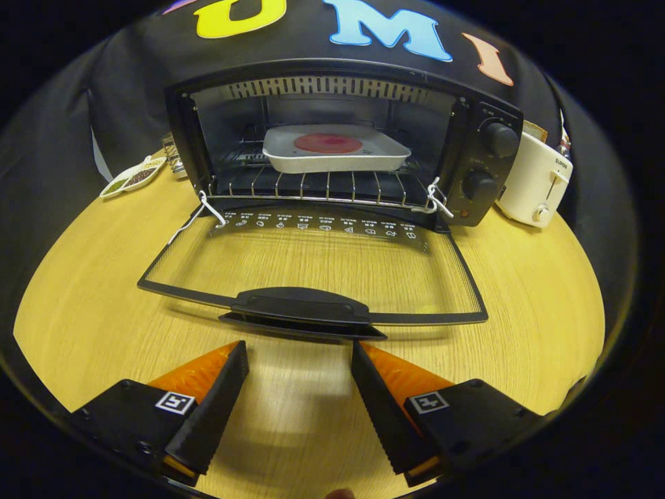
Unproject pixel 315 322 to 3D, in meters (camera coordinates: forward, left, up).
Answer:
(0.111, 0.008, -0.044)

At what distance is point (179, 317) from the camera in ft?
0.474

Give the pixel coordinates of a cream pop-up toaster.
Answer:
[535,181]

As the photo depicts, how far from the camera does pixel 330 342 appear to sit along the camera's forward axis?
0.144m

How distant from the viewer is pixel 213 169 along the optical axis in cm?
19.5

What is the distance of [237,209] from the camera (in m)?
0.225

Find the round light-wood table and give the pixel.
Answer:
(83, 326)

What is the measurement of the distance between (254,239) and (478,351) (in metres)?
0.236

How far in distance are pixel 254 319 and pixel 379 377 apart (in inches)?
3.15

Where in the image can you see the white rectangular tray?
[337,154]

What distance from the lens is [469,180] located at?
18.0 centimetres

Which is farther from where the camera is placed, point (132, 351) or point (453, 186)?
point (453, 186)

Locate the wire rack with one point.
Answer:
(312, 186)

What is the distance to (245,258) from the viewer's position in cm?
19.0

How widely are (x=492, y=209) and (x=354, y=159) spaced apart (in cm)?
23.5

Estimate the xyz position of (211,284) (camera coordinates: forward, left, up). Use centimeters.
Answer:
(16.9, 10.2, -3.4)

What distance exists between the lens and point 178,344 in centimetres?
12.8

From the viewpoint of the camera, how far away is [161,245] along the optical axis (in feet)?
0.650

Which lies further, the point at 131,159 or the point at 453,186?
the point at 131,159

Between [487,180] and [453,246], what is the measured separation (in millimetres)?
92

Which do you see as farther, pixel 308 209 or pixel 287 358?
pixel 308 209
